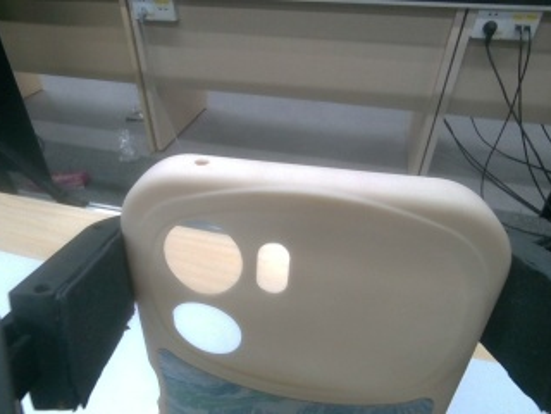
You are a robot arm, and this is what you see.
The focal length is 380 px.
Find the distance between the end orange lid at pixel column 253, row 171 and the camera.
I can't find the end orange lid in this picture.
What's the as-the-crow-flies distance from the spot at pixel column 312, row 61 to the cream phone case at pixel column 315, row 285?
Around 145.2 centimeters.
